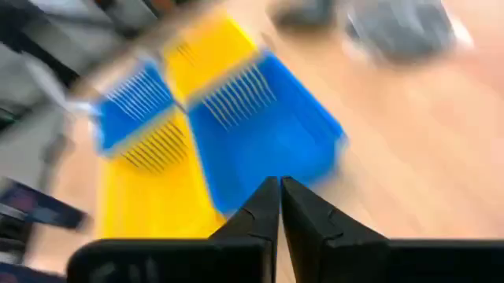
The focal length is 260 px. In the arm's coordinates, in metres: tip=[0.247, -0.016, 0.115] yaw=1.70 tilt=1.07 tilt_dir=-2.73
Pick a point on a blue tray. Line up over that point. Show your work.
Blue tray: pixel (268, 134)
Where the gripper would land: (338, 252)
Offset right in the image ≈ -0.050 m
Offset up in the image ≈ 0.128 m
Image right, in the arm's axes = (cos(yaw), sin(yaw)) = (cos(1.70), sin(1.70)) = (-0.129, 0.992)
Image up, in the arm's axes = (-sin(yaw), cos(yaw)) = (-0.992, -0.129)
Move = offset right × image right + offset up × image up = -0.050 × (-0.129, 0.992) + 0.128 × (-0.992, -0.129) = (-0.121, -0.066) m
New position = tip + move = (0.247, -0.016) + (-0.121, -0.066) = (0.126, -0.082) m
Length of the move = √((-0.121)² + (-0.066)²) = 0.138 m
Lined up to begin with (within 0.02 m)? 0.138 ≥ 0.02, so no
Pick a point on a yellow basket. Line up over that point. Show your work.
Yellow basket: pixel (154, 203)
Where the gripper would land: (338, 252)
Offset right in the image ≈ -0.201 m
Offset up in the image ≈ 0.075 m
Image right, in the arm's axes = (cos(yaw), sin(yaw)) = (cos(1.70), sin(1.70)) = (-0.129, 0.992)
Image up, in the arm's axes = (-sin(yaw), cos(yaw)) = (-0.992, -0.129)
Move = offset right × image right + offset up × image up = -0.201 × (-0.129, 0.992) + 0.075 × (-0.992, -0.129) = (-0.048, -0.209) m
New position = tip + move = (0.247, -0.016) + (-0.048, -0.209) = (0.199, -0.225) m
Length of the move = √((-0.048)² + (-0.209)²) = 0.214 m
Lined up to begin with (within 0.02 m)? 0.214 ≥ 0.02, so no
